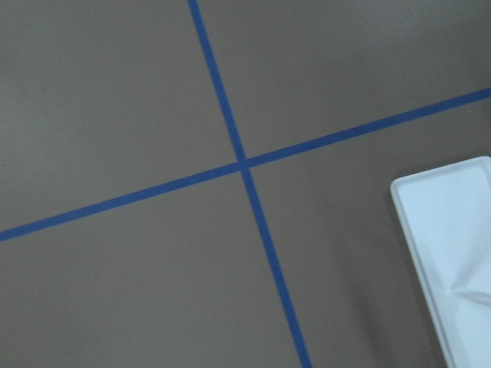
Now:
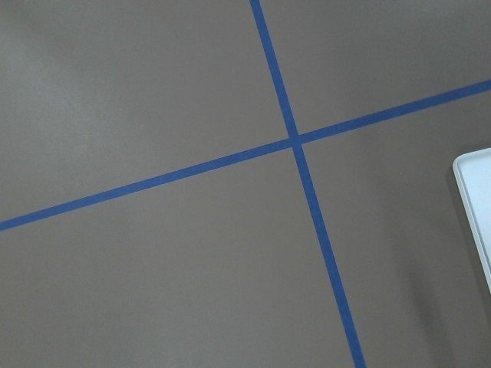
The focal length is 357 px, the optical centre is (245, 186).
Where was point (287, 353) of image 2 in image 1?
out of view
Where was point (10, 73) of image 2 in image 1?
out of view
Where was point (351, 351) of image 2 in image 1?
out of view
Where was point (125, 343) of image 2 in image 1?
out of view
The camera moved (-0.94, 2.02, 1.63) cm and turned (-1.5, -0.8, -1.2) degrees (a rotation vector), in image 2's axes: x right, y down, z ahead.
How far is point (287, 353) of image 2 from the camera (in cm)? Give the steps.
Match in image 1: out of view, so can't triangulate
Depth by eye ≈ 34.7 cm
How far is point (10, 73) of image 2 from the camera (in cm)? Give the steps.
Match in image 1: out of view, so can't triangulate
Depth by eye ≈ 42.3 cm
